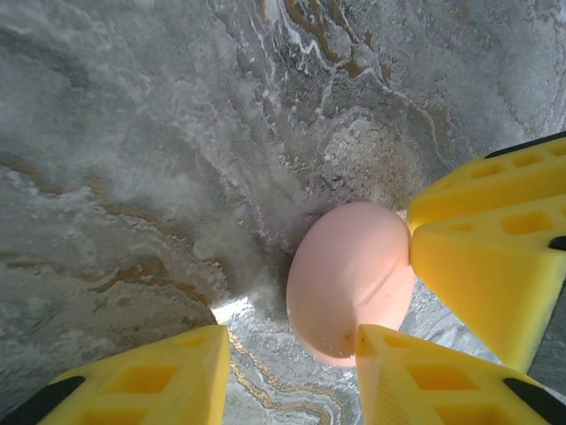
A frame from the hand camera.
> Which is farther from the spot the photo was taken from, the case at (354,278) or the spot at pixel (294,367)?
The spot at pixel (294,367) is farther.
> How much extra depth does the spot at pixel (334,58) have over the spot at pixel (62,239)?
Something like 3.0 cm.
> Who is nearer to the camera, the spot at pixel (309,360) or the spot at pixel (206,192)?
It's the spot at pixel (206,192).
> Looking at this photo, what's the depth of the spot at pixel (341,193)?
Approximately 11.1 cm.
